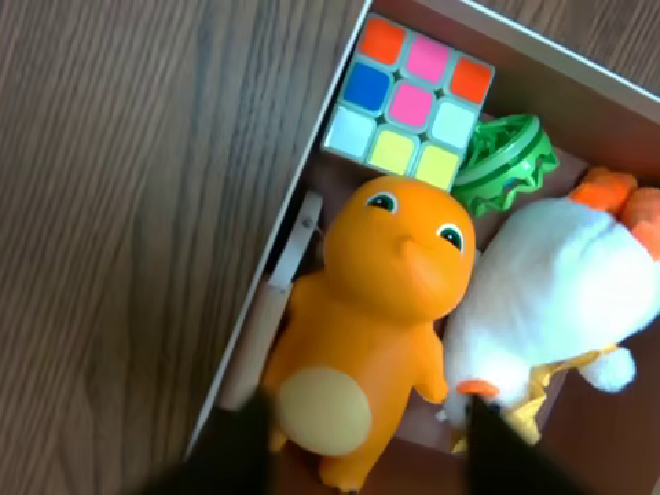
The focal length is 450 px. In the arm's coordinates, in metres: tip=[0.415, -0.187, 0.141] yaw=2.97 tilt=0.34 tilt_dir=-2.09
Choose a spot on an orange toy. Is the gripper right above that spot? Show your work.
Orange toy: pixel (358, 352)
Going straight down, the gripper lands at: (342, 307)
Gap right in the image ≈ 0.006 m
Gap up in the image ≈ -0.016 m
Image right, in the arm's axes = (cos(yaw), sin(yaw)) = (cos(2.97), sin(2.97)) = (-0.985, 0.171)
Image up, in the arm's axes = (-sin(yaw), cos(yaw)) = (-0.171, -0.985)
Move = gap right × image right + gap up × image up = 0.006 × (-0.985, 0.171) + (-0.016) × (-0.171, -0.985) = (-0.003, 0.017) m
Target = tip + move = (0.415, -0.187) + (-0.003, 0.017) = (0.412, -0.170) m
Distance to move = √((-0.003)² + 0.017²) = 0.017 m
Lined up (within 0.02 m)? 0.017 < 0.02, so yes
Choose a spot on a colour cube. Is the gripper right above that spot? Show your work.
Colour cube: pixel (406, 112)
Going straight down, the gripper lands at: (342, 307)
Gap right in the image ≈ 0.027 m
Gap up in the image ≈ 0.078 m
Image right, in the arm's axes = (cos(yaw), sin(yaw)) = (cos(2.97), sin(2.97)) = (-0.985, 0.171)
Image up, in the arm's axes = (-sin(yaw), cos(yaw)) = (-0.171, -0.985)
Move = gap right × image right + gap up × image up = 0.027 × (-0.985, 0.171) + 0.078 × (-0.171, -0.985) = (-0.040, -0.072) m
Target = tip + move = (0.415, -0.187) + (-0.040, -0.072) = (0.375, -0.259) m
Distance to move = √((-0.040)² + (-0.072)²) = 0.082 m
Lined up (within 0.02 m)? 0.082 ≥ 0.02, so no
